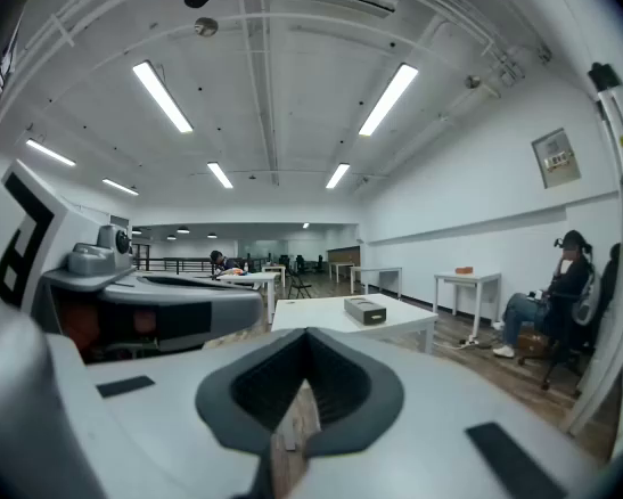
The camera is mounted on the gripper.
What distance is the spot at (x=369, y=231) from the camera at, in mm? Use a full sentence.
The distance from the camera to the spot at (x=369, y=231) is 5118 mm.
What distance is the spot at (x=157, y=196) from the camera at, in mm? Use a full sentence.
The distance from the camera to the spot at (x=157, y=196) is 4243 mm.
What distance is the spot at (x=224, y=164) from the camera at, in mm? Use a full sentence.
The distance from the camera to the spot at (x=224, y=164) is 3919 mm.
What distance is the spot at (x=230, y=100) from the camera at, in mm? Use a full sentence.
The distance from the camera to the spot at (x=230, y=100) is 2051 mm.
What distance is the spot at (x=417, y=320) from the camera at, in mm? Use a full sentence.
The distance from the camera to the spot at (x=417, y=320) is 708 mm.
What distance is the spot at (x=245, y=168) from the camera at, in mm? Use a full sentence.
The distance from the camera to the spot at (x=245, y=168) is 4193 mm.
